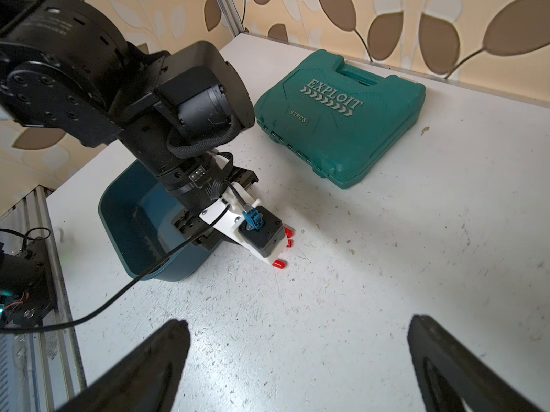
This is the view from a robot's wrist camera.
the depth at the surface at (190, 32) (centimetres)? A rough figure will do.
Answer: 69 centimetres
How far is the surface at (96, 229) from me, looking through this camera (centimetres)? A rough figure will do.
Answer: 51 centimetres
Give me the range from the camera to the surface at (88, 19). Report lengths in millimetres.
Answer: 173 millimetres
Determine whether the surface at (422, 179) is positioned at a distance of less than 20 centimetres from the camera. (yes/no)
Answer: no
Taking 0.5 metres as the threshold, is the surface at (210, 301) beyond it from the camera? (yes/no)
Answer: no
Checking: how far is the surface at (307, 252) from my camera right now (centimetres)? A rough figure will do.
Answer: 33 centimetres
